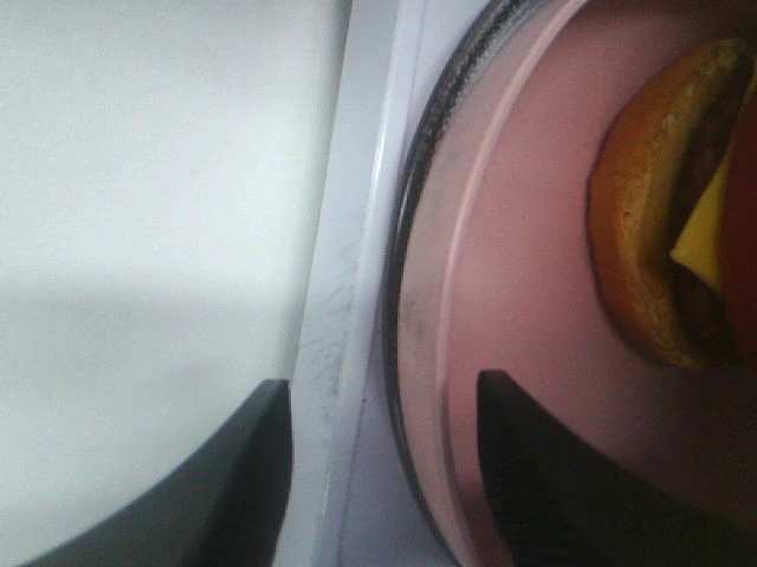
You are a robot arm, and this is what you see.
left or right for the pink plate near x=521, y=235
Should be right.
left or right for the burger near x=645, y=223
Should be right.
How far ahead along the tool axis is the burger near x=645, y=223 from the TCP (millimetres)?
The burger near x=645, y=223 is 69 millimetres ahead.
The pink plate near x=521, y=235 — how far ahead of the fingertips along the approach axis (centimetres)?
About 7.4 centimetres, forward only.
